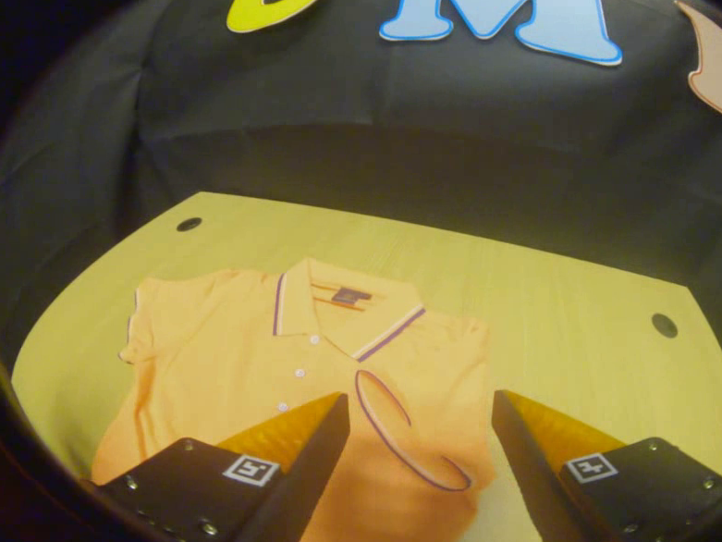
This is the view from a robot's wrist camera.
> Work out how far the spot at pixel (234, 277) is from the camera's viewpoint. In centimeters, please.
Roughly 35 cm from the viewpoint.
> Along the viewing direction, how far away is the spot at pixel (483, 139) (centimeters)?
36 cm from the camera.
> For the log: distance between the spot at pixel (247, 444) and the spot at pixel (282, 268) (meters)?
~0.31 m
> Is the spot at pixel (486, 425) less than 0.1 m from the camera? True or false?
false
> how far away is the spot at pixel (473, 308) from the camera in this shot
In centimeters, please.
Its depth is about 31 cm.
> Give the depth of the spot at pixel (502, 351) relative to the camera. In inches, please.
About 10 in.
